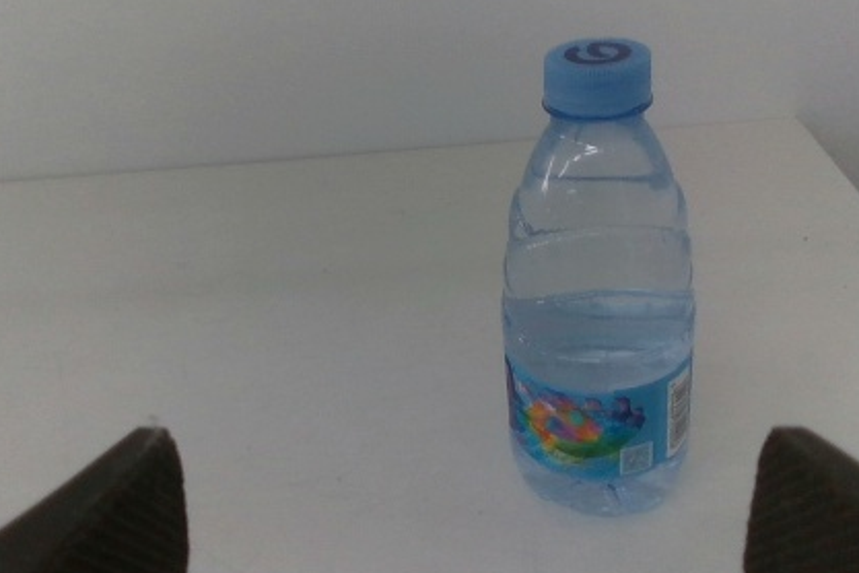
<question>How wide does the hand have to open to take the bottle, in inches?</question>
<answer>2.3 inches</answer>
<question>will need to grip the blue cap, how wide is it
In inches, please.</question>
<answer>I'd estimate 1.1 inches.</answer>
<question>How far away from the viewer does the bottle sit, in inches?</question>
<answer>Somewhere near 11.1 inches.</answer>
